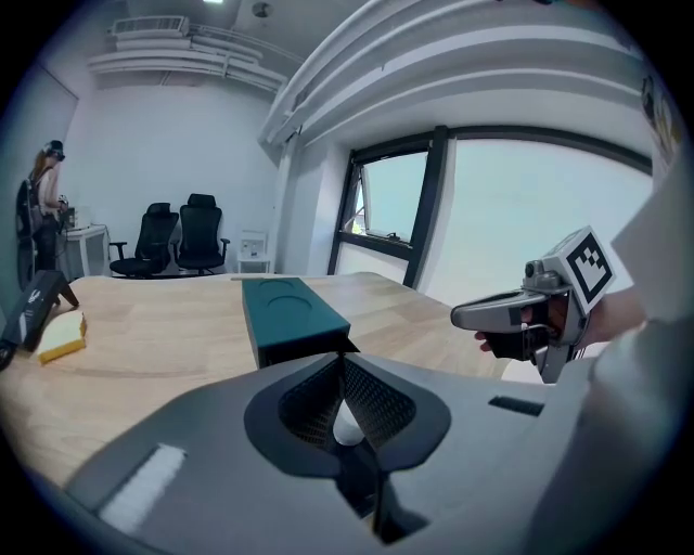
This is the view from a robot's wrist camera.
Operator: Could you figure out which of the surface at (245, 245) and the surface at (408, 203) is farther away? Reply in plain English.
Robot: The surface at (245, 245), it's more distant.
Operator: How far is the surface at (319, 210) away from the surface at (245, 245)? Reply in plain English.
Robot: Roughly 3.4 feet.
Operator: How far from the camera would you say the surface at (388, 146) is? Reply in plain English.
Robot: 3.8 feet from the camera.
